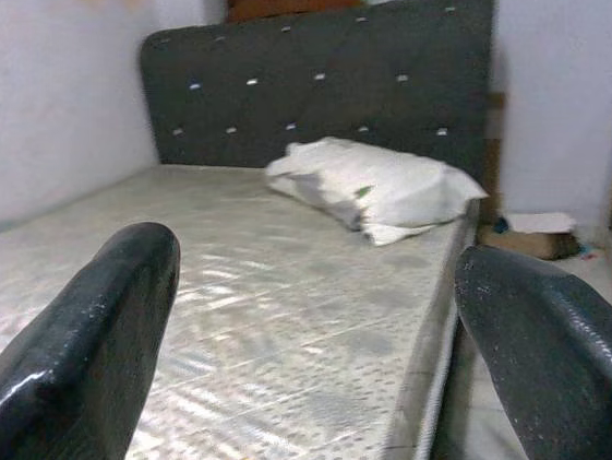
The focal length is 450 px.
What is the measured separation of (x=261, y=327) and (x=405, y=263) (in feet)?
1.216

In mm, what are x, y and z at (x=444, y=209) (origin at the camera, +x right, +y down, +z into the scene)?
(348, -52, 1124)

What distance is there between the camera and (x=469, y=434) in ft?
3.005

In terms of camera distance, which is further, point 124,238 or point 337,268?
point 337,268

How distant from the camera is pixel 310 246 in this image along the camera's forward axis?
94.4cm

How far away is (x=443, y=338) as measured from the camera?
78.0cm

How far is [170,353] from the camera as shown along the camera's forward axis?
2.067ft

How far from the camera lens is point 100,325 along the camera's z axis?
6.4cm

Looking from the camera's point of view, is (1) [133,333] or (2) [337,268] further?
(2) [337,268]

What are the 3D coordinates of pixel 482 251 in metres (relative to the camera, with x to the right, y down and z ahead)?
(0.037, 0.005, 0.094)

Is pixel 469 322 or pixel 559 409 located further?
pixel 469 322

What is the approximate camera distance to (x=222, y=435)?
488mm

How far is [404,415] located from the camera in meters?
0.571

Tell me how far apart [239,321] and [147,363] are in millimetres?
622

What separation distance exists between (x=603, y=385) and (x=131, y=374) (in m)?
0.072

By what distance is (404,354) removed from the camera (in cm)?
65.6

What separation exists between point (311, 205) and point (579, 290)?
115.3 centimetres

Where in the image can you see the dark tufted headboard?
(323, 72)
